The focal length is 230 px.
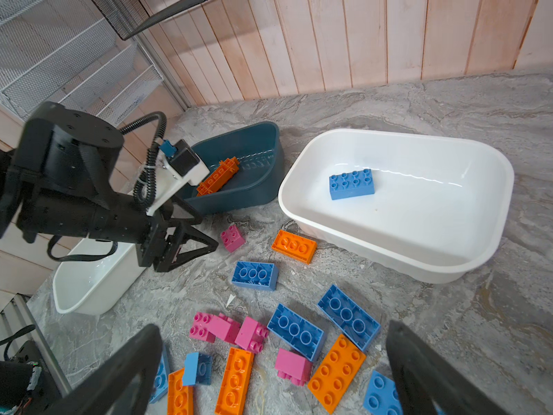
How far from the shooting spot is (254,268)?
1.169ft

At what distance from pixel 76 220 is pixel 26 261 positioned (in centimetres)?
60.6

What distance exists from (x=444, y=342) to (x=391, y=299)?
57mm

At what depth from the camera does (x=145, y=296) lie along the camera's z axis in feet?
1.387

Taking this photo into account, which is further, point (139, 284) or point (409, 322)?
point (139, 284)

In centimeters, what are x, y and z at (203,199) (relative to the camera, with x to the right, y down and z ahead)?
(-13.2, -1.4, 41.3)

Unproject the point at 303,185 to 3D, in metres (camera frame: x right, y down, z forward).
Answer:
(0.043, -0.034, 0.383)

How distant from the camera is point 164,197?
0.281 meters

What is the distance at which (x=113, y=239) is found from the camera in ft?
0.890

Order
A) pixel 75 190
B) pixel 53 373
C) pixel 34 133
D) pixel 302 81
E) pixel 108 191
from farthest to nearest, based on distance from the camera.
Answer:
pixel 302 81 > pixel 53 373 > pixel 108 191 > pixel 75 190 > pixel 34 133

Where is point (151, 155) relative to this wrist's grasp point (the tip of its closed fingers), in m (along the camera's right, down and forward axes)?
(-0.133, -0.102, 0.154)

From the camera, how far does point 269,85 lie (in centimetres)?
66.8

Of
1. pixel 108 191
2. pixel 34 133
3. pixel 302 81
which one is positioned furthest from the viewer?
pixel 302 81

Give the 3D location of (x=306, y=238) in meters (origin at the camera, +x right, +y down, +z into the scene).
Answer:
(0.043, 0.043, 0.345)

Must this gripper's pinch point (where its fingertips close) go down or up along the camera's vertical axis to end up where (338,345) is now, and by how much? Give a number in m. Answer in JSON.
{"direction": "down", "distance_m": 0.092}

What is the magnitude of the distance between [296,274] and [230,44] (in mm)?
604

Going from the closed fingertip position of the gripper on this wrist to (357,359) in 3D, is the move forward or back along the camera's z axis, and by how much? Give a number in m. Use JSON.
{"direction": "forward", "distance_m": 0.150}

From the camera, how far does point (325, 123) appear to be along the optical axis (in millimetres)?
493

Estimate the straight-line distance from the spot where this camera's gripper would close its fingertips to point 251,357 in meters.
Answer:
0.229

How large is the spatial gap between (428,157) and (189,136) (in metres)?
0.641

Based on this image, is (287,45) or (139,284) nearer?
(139,284)

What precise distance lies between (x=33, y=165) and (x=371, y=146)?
39.3 centimetres

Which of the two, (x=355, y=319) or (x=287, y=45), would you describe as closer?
(x=355, y=319)

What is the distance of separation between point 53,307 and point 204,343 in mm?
435

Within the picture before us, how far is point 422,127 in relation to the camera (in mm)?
392

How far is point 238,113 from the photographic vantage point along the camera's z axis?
2.187 ft

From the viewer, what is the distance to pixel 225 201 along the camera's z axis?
420mm
